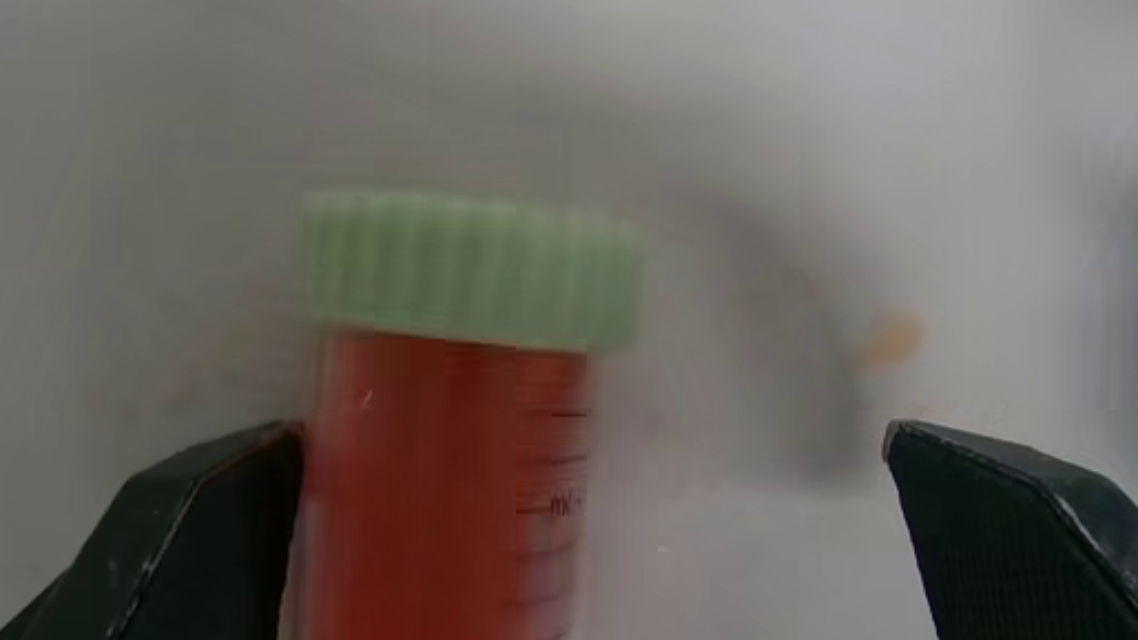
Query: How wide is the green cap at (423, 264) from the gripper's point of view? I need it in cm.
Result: 1.3cm
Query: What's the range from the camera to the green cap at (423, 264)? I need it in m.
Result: 0.082m
